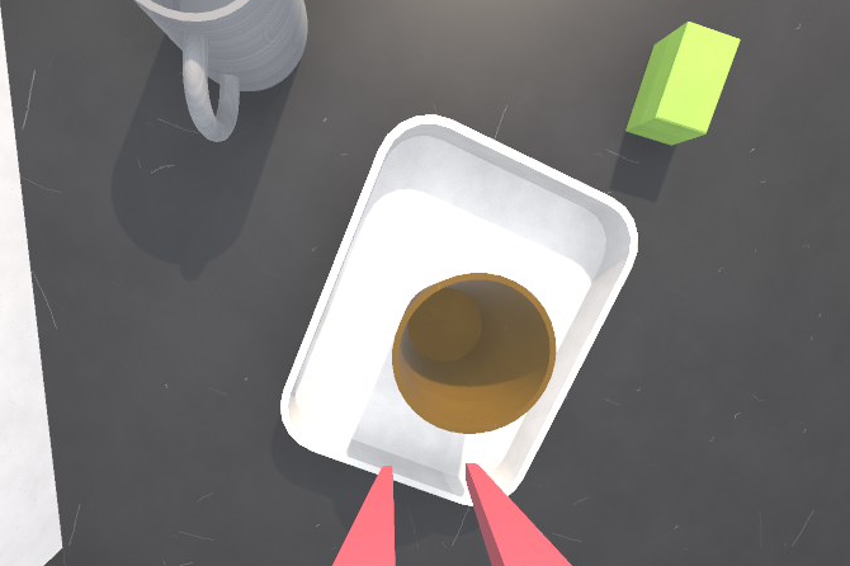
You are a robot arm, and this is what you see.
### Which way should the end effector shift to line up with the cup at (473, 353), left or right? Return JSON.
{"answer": "right"}

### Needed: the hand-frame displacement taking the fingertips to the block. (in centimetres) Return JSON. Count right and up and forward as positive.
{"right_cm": 15.0, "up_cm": 14.7, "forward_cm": 14.2}

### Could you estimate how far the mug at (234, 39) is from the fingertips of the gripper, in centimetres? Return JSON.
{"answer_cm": 19.7}

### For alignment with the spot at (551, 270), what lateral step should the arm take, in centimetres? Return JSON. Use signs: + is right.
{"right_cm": 9.4}

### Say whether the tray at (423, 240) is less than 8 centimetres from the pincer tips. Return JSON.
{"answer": false}

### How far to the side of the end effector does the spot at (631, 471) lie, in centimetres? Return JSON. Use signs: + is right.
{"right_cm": 16.6}

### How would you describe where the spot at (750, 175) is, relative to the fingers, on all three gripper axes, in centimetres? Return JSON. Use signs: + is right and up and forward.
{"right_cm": 22.2, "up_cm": 10.4, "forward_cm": 17.4}

